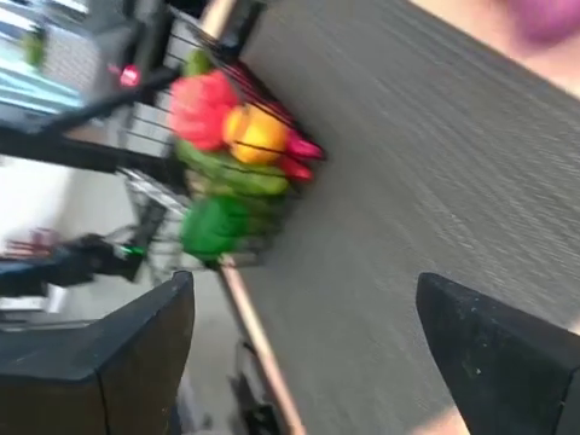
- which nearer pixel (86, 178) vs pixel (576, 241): pixel (576, 241)
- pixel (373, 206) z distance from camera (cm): 35.8
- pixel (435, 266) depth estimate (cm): 30.6
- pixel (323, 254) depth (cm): 40.0
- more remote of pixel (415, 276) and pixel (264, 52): pixel (264, 52)
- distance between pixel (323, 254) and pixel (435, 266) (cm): 12.2
